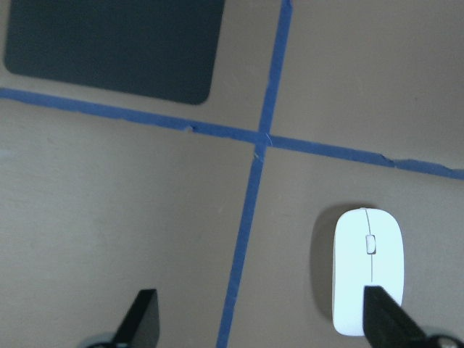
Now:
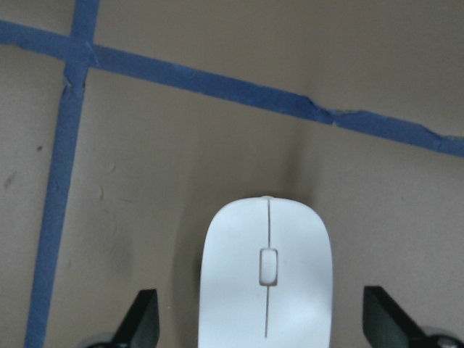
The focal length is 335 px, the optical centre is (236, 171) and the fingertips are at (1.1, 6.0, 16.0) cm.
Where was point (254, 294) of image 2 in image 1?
[364, 258]
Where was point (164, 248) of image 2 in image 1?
[305, 241]
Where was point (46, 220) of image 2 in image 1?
[241, 229]
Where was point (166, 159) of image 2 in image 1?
[306, 191]
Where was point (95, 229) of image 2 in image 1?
[267, 232]
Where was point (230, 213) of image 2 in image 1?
[347, 217]
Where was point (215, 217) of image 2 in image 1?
[339, 220]
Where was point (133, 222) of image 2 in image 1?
[288, 227]
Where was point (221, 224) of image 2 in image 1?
[342, 223]
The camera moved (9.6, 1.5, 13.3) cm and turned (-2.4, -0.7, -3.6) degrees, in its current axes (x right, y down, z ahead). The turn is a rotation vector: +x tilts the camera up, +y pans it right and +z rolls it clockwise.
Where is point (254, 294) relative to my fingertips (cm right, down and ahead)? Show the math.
In image 1: (364, 258)
Lens distortion: small
With the camera's turn undone = (364, 258) rotated by (2.4, 0.7, 3.6) degrees = (362, 251)
Parallax in x = 362 - 254 = 108 px
Pixels from centre = 362 - 236 = 126 px
Depth = (focal length * move right - pixels from centre * move ahead) / parallax = (335 * 9.6 - 126 * 13.3) / 108 = (3216 - 1675.8) / 108 = 1540.2 / 108 = 14.3 cm
Right of the camera = (x - centre x) * depth / focal length = (254 - 236) * 14.3 / 335 = 0.8 cm
Down from the camera = (y - centre y) * depth / focal length = (294 - 171) * 14.3 / 335 = 5.3 cm
From the fingertips = (right, down, depth) - fingertips = (0.8, 5.3, 14.3) - (1.1, 6.0, 16.0) = (-0.3, -0.7, -1.7) cm
Is that point where the fingertips would close? yes
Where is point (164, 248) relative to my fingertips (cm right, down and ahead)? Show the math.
In image 1: (305, 241)
Lens distortion: small
With the camera's turn undone = (305, 241) rotated by (2.4, 0.7, 3.6) degrees = (305, 231)
Parallax in x = 305 - 164 = 141 px
Pixels from centre = 305 - 236 = 69 px
Depth = (focal length * move right - pixels from centre * move ahead) / parallax = (335 * 9.6 - 69 * 13.3) / 141 = (3216 - 917.7) / 141 = 2298.3 / 141 = 16.3 cm
Right of the camera = (x - centre x) * depth / focal length = (164 - 236) * 16.3 / 335 = -3.5 cm
Down from the camera = (y - centre y) * depth / focal length = (248 - 171) * 16.3 / 335 = 3.7 cm
From the fingertips = (right, down, depth) - fingertips = (-3.5, 3.7, 16.3) - (1.1, 6.0, 16.0) = (-4.6, -2.3, 0.3) cm
Is that point where the fingertips would close? no
